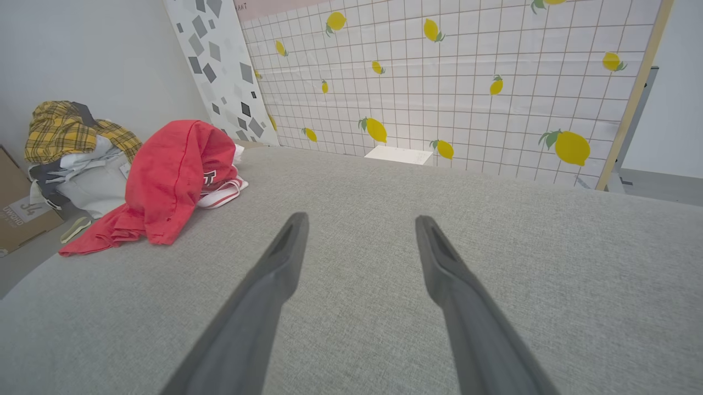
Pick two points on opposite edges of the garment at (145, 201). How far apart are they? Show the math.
True size ≈ 25.7 cm
Edge pixels: (79, 254), (229, 137)
Size in pixels = √((229 − 79)² + (254 − 137)²) = 190 px
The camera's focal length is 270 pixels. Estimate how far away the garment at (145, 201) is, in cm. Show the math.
Distance = focal length × true size / size in pixels = 270 × 25.7 / 190 = 36.5 cm
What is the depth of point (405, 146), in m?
0.963
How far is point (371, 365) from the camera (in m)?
0.177
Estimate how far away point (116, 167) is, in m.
1.220
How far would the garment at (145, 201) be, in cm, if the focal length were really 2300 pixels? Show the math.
Distance = focal length × true size / size in pixels = 2300 × 25.7 / 190 = 311.1 cm
